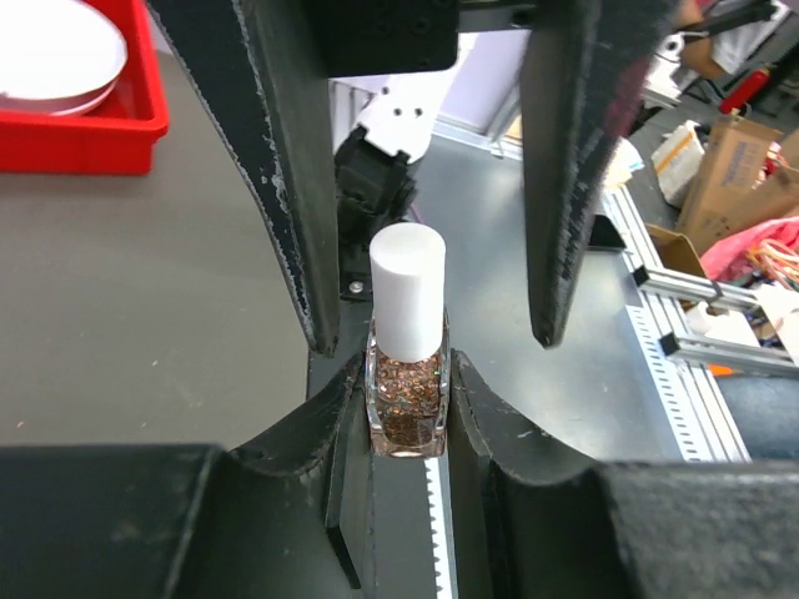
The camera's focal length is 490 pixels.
open gripper how much for the white cap?
Answer:
I'd say 1.5 cm.
How wide is the bottle from the gripper's point of view?
Answer:
Best guess: 1.9 cm.
For the log: distance between the white cap at (406, 250) and the bottle at (408, 340)?
Answer:
Roughly 2.3 cm in a straight line.
